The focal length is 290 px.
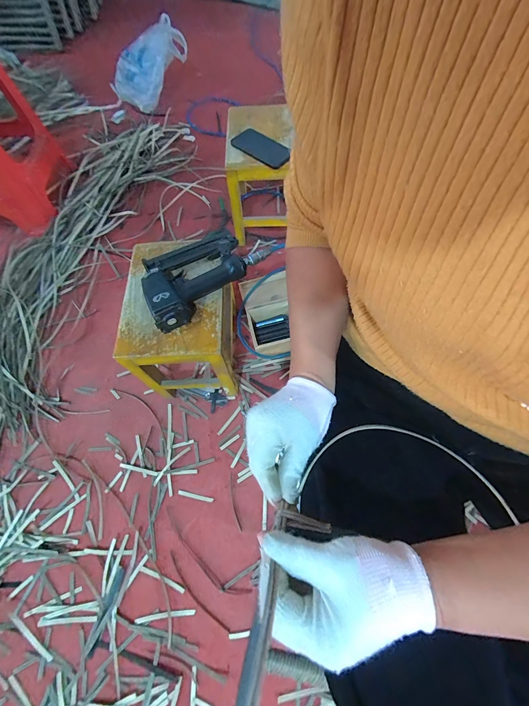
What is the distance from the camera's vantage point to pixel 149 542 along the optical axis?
63.9 centimetres

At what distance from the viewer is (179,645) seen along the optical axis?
0.57 metres

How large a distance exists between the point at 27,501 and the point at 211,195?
1.05m

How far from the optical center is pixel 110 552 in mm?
625

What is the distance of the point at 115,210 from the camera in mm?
1030

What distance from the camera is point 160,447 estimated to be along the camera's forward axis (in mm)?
717

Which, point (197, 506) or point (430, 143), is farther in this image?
point (197, 506)

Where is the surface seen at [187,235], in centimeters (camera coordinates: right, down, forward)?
(-26.7, -40.7, 101.9)

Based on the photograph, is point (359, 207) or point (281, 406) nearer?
point (359, 207)

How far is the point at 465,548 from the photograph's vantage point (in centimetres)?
22.2

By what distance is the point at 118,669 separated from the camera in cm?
55.2

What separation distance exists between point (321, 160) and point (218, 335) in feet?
1.28

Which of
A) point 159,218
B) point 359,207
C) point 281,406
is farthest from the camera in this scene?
point 159,218

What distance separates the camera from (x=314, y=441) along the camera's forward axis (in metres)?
0.30

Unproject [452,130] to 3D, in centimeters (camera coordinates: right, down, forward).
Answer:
(8.2, -9.6, 12.8)

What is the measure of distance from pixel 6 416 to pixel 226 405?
0.55 m

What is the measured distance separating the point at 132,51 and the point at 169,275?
1.23 metres

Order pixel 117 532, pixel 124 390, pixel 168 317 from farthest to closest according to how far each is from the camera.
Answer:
1. pixel 124 390
2. pixel 117 532
3. pixel 168 317

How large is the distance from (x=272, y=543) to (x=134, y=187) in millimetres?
1239

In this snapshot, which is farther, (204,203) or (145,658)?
(204,203)

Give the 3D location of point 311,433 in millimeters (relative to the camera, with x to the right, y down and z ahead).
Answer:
(48, 81, 297)

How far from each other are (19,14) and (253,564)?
8.188 feet

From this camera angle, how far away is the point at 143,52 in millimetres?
1178
